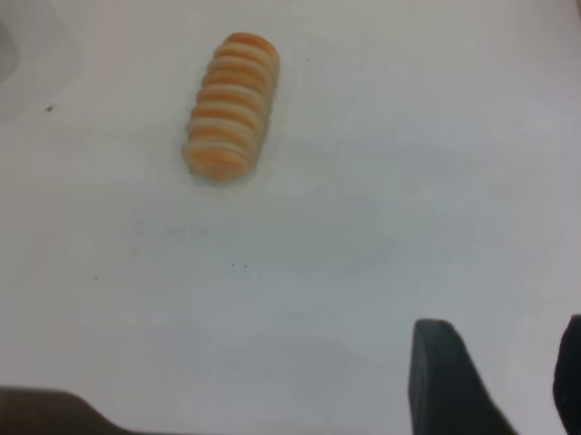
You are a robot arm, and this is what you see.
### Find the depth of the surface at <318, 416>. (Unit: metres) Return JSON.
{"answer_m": 0.40}

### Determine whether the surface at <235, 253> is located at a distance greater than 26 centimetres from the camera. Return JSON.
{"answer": true}

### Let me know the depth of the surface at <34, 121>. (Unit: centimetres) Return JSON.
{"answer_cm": 49}

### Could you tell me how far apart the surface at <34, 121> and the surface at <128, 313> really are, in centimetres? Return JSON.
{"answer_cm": 20}

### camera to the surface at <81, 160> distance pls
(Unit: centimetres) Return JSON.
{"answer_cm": 48}

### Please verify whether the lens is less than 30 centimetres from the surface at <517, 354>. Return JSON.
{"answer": false}

